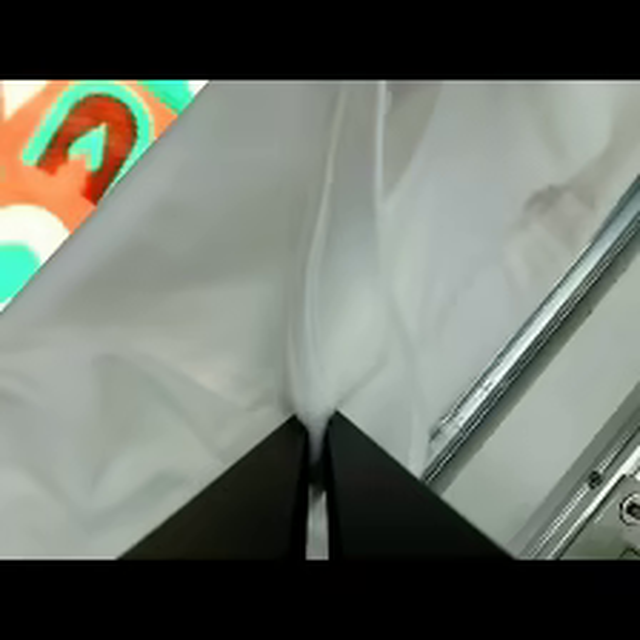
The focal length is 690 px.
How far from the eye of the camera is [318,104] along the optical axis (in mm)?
326

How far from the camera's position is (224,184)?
0.33 metres

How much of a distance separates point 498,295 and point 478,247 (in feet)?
0.10

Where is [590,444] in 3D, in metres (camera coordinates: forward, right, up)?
(0.416, 0.177, -0.069)

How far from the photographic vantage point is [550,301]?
392 millimetres

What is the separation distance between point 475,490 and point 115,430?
20.7 centimetres

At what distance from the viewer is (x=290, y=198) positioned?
0.34 metres

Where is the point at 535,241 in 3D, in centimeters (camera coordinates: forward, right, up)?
(37.9, 13.1, 5.0)

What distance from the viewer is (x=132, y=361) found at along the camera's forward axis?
0.33m

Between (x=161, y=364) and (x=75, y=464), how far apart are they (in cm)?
6.3

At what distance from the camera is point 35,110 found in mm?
294

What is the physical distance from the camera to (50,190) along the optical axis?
0.30 meters

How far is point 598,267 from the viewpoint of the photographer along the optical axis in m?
0.40

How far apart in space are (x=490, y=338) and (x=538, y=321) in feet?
0.11

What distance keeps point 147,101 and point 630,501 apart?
1.155 ft

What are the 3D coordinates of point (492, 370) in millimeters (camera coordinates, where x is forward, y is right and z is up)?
(388, 110, -22)

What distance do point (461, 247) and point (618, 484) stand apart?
180 millimetres

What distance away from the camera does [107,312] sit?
32.1cm
